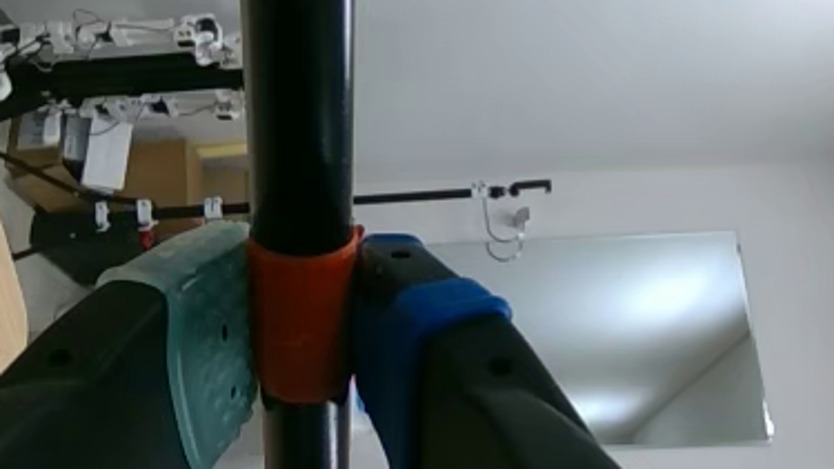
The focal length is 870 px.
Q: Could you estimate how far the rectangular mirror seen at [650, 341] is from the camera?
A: Seen from the camera, the rectangular mirror seen at [650, 341] lies at a depth of 239.7 centimetres.
